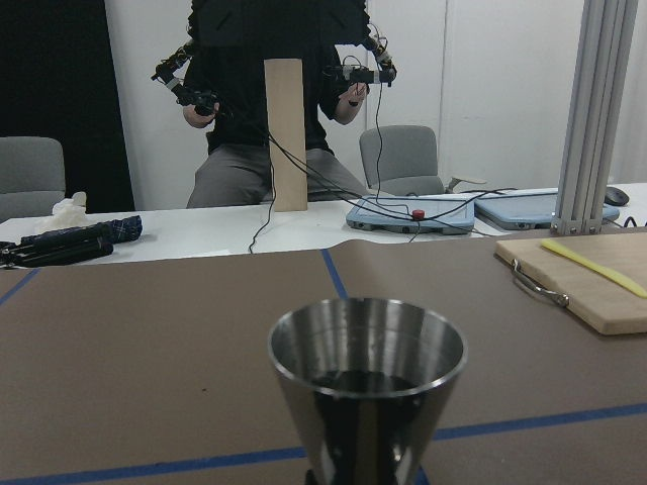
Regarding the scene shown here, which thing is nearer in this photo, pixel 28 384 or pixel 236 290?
pixel 28 384

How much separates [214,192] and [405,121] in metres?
1.468

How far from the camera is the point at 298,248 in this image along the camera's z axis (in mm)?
1019

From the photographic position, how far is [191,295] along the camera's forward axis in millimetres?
563

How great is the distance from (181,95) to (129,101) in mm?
1161

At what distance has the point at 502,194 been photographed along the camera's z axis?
4.291 ft

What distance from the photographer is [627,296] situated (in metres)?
0.489

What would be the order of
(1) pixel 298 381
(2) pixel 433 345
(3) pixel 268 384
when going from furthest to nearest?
(3) pixel 268 384, (2) pixel 433 345, (1) pixel 298 381

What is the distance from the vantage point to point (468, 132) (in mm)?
2662

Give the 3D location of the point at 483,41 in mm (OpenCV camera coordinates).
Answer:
(854, -1088, 2511)

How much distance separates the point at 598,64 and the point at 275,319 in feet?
1.824

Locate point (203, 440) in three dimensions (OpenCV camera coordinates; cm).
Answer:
(-8.6, 13.9, 33.5)

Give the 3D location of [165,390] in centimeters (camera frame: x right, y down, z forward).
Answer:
(-13.2, 12.1, 39.1)

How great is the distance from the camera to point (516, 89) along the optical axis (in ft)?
8.613

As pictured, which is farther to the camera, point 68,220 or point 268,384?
point 68,220

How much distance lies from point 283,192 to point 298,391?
119.5 cm

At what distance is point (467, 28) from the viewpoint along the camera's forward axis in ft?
8.118

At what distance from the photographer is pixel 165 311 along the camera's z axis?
20.66 inches

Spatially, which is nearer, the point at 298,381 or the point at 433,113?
the point at 298,381

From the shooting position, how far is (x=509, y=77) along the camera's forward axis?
2.596 metres

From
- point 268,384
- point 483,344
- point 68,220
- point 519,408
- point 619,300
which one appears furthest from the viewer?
point 68,220

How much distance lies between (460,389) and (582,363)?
12.0cm

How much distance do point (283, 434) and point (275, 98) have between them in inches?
39.72
